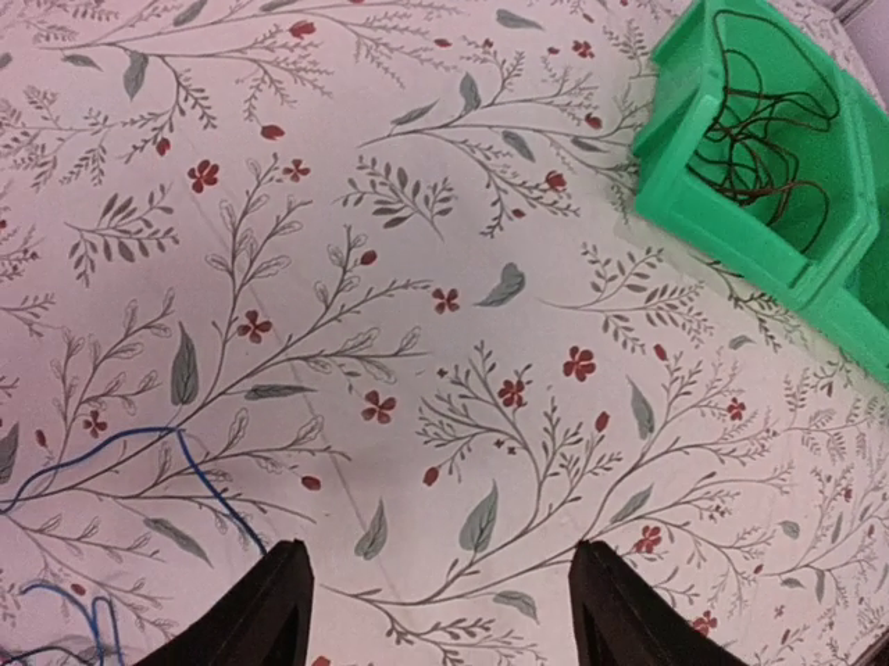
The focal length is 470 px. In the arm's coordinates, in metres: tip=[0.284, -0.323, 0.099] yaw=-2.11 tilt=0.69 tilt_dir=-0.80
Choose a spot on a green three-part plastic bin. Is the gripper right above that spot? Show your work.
Green three-part plastic bin: at (820, 260)
Where the gripper would land: (393, 500)
Error right in the picture ≈ 0.213 m
Error up in the picture ≈ 0.107 m
Picture right, in the arm's axes = (cos(yaw), sin(yaw)) = (cos(-2.11), sin(-2.11)) = (-0.513, -0.858)
Picture up, in the arm's axes = (-sin(yaw), cos(yaw)) = (0.858, -0.513)
Move = error right × picture right + error up × picture up = 0.213 × (-0.513, -0.858) + 0.107 × (0.858, -0.513) = (-0.017, -0.238) m
Goal = tip + move = (0.284, -0.323) + (-0.017, -0.238) = (0.267, -0.561) m
Length of the move = √((-0.017)² + (-0.238)²) = 0.239 m
Lined up (within 0.02 m)? 0.239 ≥ 0.02, so no
